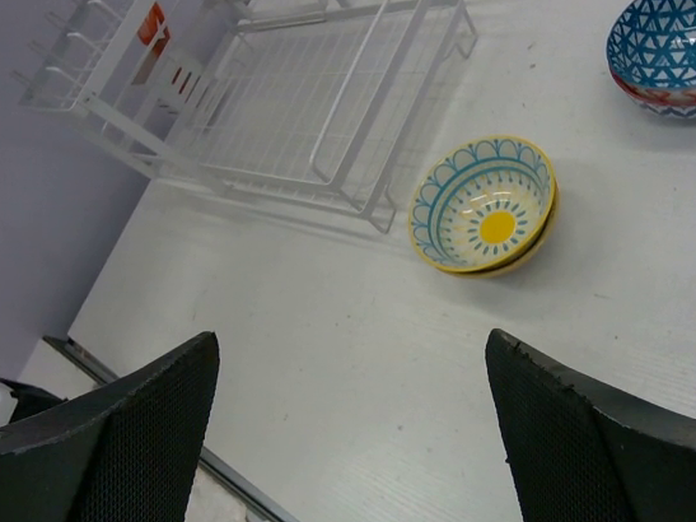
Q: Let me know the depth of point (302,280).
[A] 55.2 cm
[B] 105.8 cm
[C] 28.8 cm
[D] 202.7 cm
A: A
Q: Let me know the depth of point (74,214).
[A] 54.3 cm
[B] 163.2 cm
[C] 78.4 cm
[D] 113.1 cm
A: C
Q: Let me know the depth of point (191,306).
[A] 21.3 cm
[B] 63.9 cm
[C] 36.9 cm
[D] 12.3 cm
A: B
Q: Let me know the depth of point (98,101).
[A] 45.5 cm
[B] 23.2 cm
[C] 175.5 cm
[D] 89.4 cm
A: A
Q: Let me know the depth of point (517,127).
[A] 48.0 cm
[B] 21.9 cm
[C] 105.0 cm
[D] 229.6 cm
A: A
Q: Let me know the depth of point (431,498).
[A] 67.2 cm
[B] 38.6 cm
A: B
